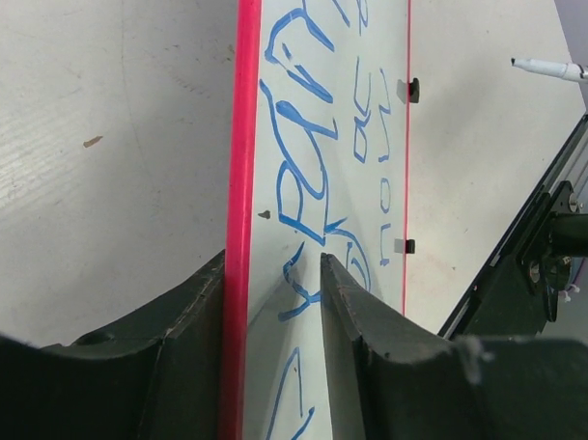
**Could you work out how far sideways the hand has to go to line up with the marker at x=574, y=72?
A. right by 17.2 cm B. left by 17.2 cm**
A

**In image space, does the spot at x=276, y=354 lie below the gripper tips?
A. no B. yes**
B

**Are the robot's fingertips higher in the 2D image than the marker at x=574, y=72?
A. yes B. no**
B

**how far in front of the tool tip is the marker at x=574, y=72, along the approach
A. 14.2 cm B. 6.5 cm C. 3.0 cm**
A

